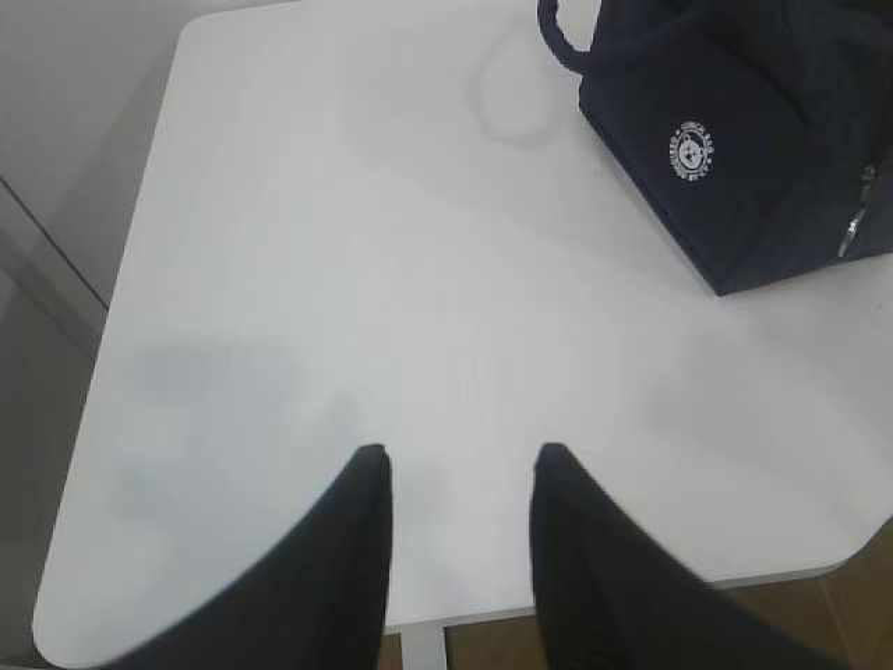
up/down in my cam frame to face the lunch bag seen at (x=740, y=140)
Format: JSON -> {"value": "up"}
How much farther forward along the approach axis is the lunch bag seen at (x=740, y=140) than the fingertips (inches)? Round it. Format: JSON -> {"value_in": 11}
